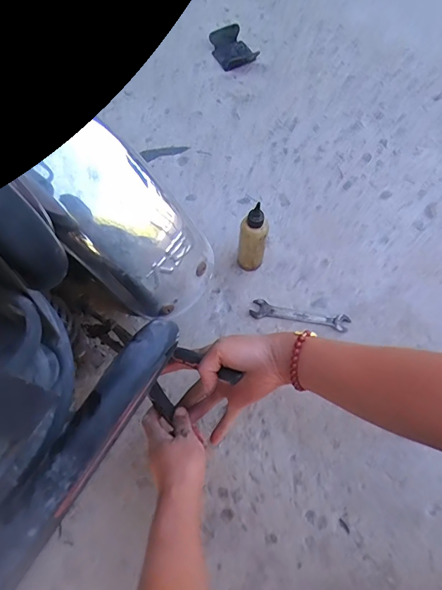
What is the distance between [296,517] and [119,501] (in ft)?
0.74

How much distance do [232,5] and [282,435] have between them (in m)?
0.82

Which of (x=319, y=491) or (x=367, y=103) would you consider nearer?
(x=319, y=491)

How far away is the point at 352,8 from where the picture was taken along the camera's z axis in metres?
0.88

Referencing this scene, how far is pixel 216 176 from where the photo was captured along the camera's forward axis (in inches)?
28.60

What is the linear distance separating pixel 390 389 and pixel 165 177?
0.50m

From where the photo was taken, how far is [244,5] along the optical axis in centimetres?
85.7

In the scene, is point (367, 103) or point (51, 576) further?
point (367, 103)

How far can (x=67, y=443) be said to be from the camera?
0.950ft

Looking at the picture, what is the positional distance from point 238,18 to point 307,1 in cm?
16.1

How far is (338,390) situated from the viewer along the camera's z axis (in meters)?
0.42

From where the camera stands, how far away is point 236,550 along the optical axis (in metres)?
0.53

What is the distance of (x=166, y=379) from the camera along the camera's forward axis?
23.56 inches

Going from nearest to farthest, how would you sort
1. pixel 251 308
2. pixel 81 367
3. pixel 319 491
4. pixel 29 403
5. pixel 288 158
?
pixel 29 403 < pixel 81 367 < pixel 319 491 < pixel 251 308 < pixel 288 158

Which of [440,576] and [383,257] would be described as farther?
[383,257]

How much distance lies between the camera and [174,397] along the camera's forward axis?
1.941ft

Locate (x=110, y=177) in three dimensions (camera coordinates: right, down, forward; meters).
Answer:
(-0.106, -0.112, 0.410)

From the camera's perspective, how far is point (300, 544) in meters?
0.53

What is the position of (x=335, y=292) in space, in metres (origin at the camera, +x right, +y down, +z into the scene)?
(0.170, -0.004, 0.638)

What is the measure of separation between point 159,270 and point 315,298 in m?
0.33

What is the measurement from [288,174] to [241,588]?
606 mm

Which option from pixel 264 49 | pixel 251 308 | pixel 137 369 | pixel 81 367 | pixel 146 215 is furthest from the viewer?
pixel 264 49

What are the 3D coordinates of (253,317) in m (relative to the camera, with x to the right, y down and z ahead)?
(0.048, 0.034, 0.633)
